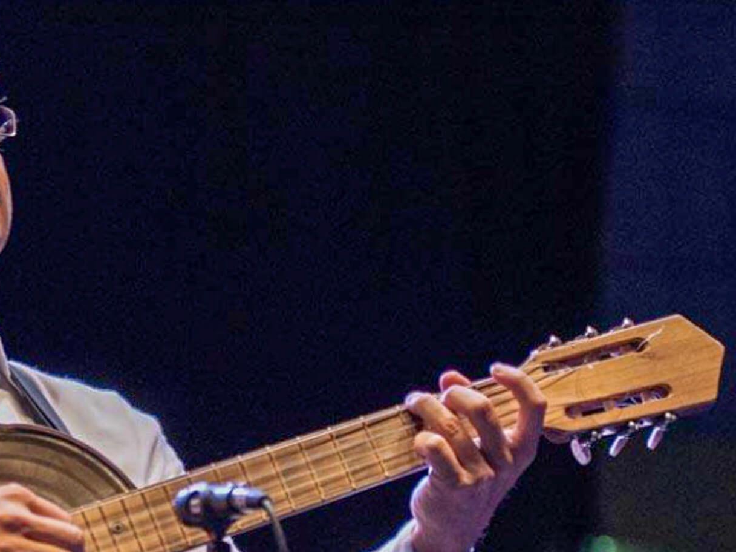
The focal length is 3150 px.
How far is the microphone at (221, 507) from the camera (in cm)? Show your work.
Edge pixels: (172, 504), (268, 504)
Real size across the view ≈ 13.6 cm
Size in the image = 268 - 172 = 96 px
Distance = focal length * real size / size in the image = 3150 * 13.6 / 96 = 446.2 cm
